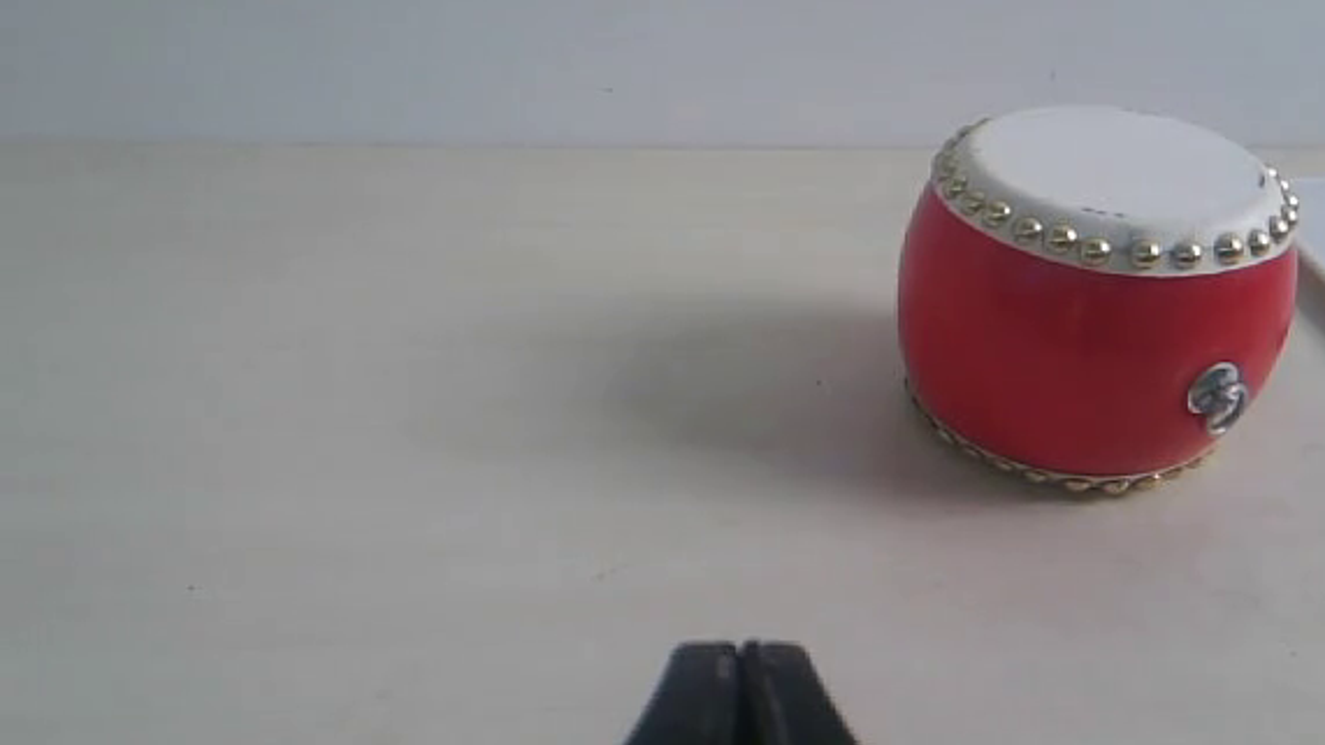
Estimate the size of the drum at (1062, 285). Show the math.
True span ~ 13.1 cm
Endpoints: (908, 234), (1278, 357)
Apparent span = sqrt((1278 - 908)**2 + (357 - 234)**2) = 390 px
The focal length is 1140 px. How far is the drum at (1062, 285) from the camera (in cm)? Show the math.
Distance = focal length * true span / apparent span = 1140 * 13.1 / 390 = 38.3 cm
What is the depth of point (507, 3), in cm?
60.3
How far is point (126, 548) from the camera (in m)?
0.380
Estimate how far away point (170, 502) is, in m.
0.399
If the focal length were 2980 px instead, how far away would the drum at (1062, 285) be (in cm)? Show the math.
Distance = focal length * true span / apparent span = 2980 * 13.1 / 390 = 100.1 cm
